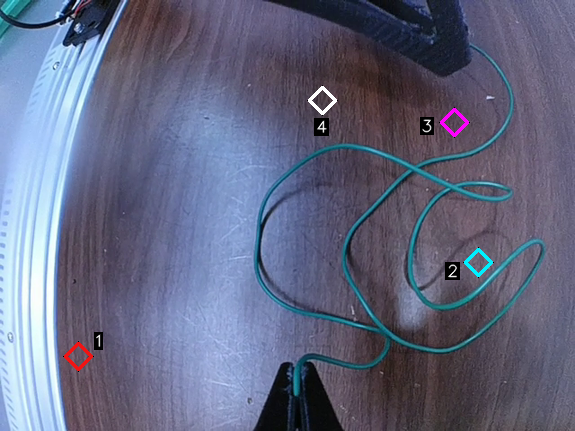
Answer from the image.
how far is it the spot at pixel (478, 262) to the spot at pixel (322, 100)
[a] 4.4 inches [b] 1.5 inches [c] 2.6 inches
a
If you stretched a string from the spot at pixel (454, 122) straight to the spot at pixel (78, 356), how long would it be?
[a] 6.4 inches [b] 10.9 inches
b
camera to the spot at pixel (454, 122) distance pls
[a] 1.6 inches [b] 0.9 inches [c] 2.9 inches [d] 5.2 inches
d
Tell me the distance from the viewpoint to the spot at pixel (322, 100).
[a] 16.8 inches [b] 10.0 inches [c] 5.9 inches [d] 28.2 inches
c
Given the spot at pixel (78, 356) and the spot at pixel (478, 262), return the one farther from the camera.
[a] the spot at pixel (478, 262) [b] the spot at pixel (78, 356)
b
